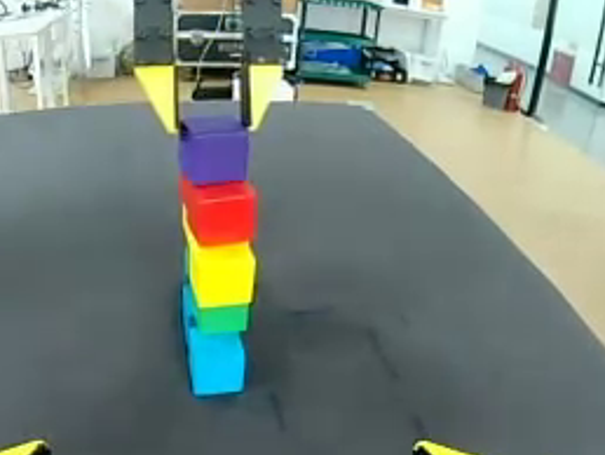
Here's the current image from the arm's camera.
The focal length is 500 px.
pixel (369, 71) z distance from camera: 4.31 metres
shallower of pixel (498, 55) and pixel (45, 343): pixel (45, 343)
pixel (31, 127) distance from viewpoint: 0.64 metres
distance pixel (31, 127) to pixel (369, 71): 4.01 metres
